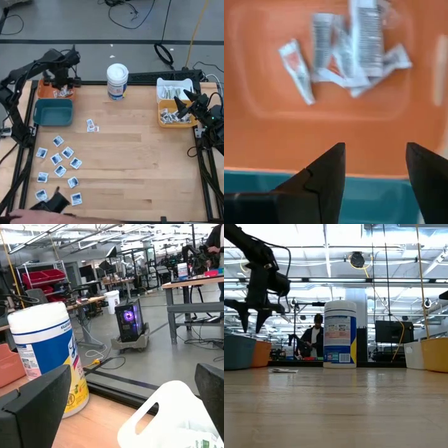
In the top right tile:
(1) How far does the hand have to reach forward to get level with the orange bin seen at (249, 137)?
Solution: 8.0 cm
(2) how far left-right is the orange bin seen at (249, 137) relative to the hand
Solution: 11.5 cm left
